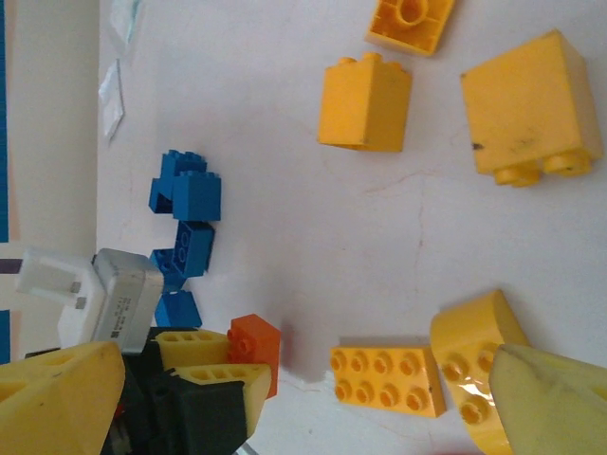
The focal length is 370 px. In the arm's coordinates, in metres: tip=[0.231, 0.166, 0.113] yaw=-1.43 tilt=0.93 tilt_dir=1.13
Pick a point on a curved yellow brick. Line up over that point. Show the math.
Curved yellow brick: at (474, 346)
Going straight down, the gripper lands at: (469, 307)
Gap right in the picture ≈ 0.005 m
Gap up in the picture ≈ -0.014 m
Picture right, in the arm's axes = (cos(yaw), sin(yaw)) = (cos(-1.43), sin(-1.43)) = (0.140, -0.990)
Picture up, in the arm's axes = (-sin(yaw), cos(yaw)) = (0.990, 0.140)
Move = gap right × picture right + gap up × picture up = 0.005 × (0.140, -0.990) + (-0.014) × (0.990, 0.140) = (-0.013, -0.007) m
Goal = tip + move = (0.231, 0.166) + (-0.013, -0.007) = (0.218, 0.159) m
Distance to move = √((-0.013)² + (-0.007)²) = 0.015 m
Lined up before the move (within 0.02 m)? 0.015 < 0.02, so yes
